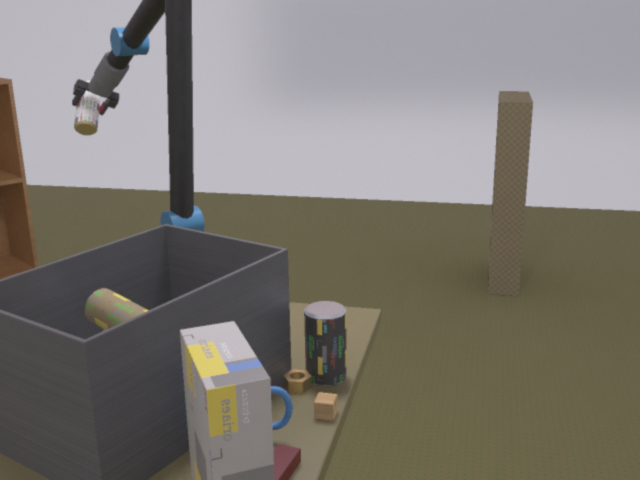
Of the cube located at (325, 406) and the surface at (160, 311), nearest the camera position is the surface at (160, 311).
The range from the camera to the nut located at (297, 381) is 43.5 inches.
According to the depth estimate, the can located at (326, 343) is 43.3 inches from the camera.
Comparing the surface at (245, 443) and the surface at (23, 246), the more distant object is the surface at (23, 246).
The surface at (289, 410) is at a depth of 38.1 inches.
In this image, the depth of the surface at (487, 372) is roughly 114.5 inches.
